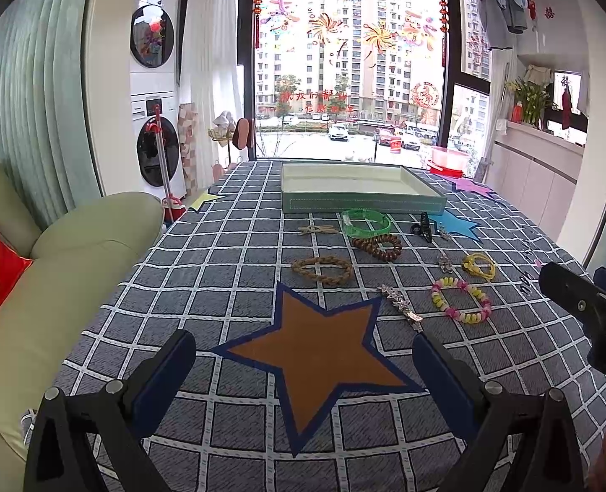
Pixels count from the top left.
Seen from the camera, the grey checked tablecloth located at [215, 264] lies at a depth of 283 mm.
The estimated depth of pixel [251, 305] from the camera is 230 mm.
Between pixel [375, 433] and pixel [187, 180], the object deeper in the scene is pixel [187, 180].
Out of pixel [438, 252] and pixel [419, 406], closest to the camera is pixel [419, 406].
